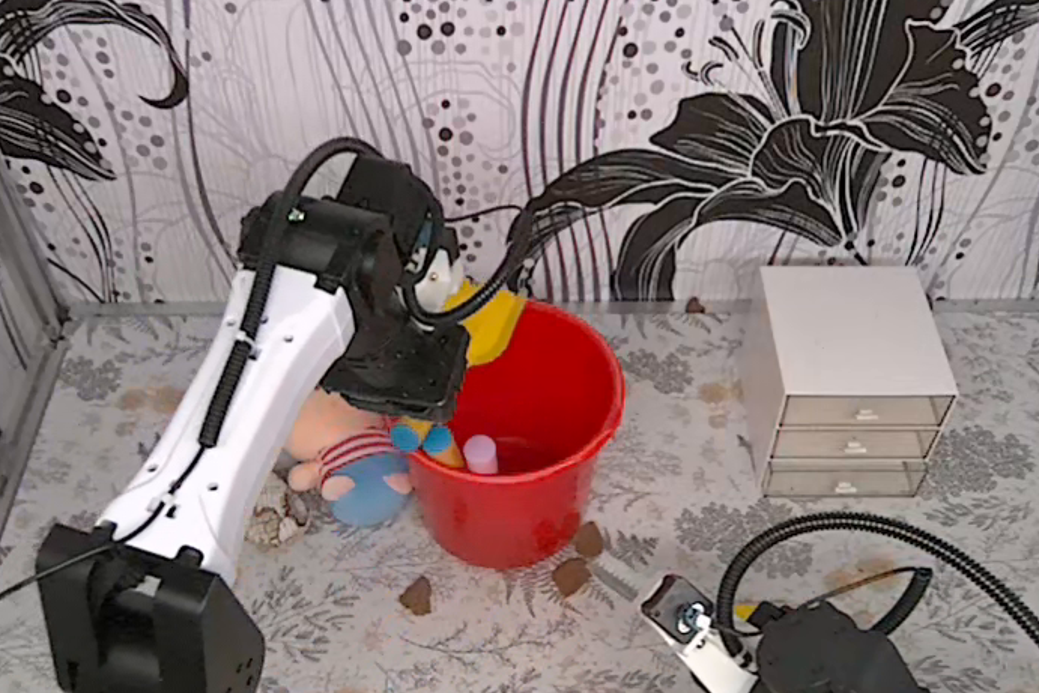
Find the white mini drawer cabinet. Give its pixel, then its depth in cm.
(854, 385), 97.3 cm
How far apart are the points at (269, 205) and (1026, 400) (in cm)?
86.1
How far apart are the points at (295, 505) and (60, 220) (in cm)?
43.2
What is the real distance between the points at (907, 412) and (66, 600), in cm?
74.3
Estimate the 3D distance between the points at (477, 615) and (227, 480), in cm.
47.2
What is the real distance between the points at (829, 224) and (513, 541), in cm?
50.4
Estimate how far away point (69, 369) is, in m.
1.187
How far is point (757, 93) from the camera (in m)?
1.077
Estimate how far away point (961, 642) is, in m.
0.971
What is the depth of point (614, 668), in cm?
95.6
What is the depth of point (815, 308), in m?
1.041
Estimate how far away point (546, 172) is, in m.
1.143
